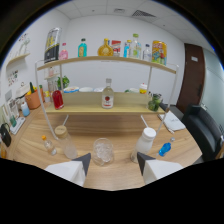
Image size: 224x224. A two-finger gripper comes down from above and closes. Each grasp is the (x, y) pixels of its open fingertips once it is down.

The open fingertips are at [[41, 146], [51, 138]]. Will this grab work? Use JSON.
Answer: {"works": true}

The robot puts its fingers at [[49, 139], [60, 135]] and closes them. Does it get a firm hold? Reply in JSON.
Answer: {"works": false, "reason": "finger_hits_object"}

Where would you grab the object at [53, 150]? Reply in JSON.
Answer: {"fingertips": [[43, 147], [49, 137]]}

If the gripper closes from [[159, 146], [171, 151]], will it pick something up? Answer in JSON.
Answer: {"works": true}

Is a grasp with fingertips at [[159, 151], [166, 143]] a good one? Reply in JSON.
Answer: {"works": true}

